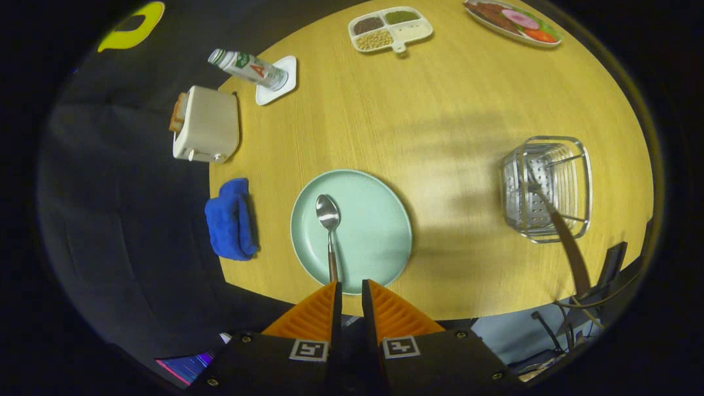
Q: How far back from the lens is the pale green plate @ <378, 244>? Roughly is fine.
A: 11 inches
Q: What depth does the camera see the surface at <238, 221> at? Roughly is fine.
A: 15 inches
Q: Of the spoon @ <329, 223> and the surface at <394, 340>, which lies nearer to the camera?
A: the surface at <394, 340>
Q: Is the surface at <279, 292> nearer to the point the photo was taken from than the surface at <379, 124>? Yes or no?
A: no
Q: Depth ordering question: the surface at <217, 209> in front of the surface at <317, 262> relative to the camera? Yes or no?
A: no
